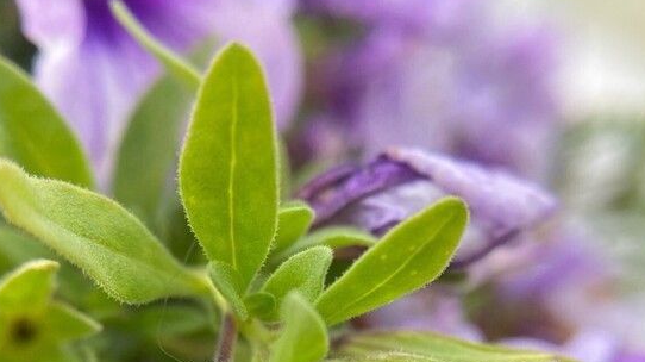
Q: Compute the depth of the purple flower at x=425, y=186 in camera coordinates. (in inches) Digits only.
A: 7
